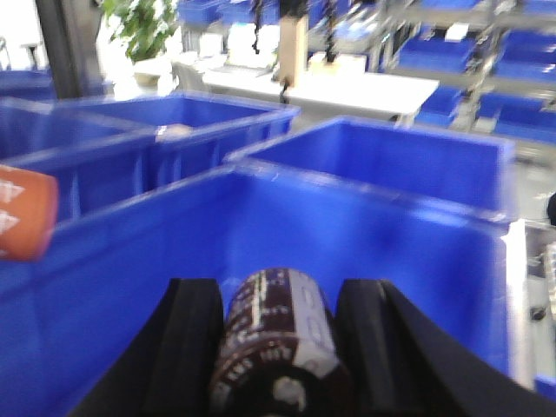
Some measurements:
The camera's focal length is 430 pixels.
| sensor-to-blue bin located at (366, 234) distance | 45.8 cm |
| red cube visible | no |
